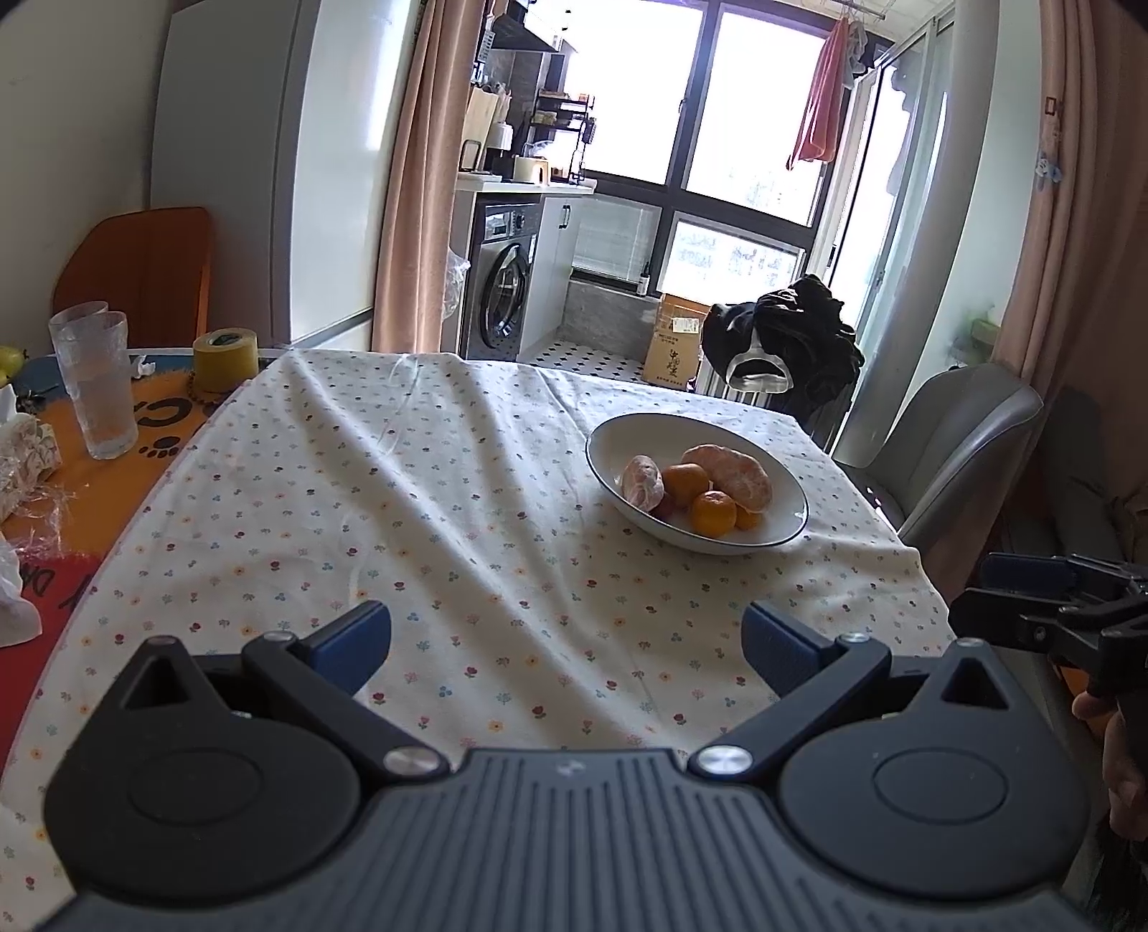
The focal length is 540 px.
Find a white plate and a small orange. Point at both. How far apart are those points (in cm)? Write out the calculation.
White plate: pixel (664, 438), depth ≈ 54.0 cm
Small orange: pixel (711, 512), depth ≈ 42.9 cm
Offset across the image ≈ 7.2 cm
Depth offset = 54.0 − 42.9 = 11.1 cm
Distance = √(offset across the image² + depth offset²) = √(7.2² + 11.1²) = 13.2 cm
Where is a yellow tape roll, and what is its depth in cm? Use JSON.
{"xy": [224, 354], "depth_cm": 49.8}
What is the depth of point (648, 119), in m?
2.51
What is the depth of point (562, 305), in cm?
296.7
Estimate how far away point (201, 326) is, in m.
0.88
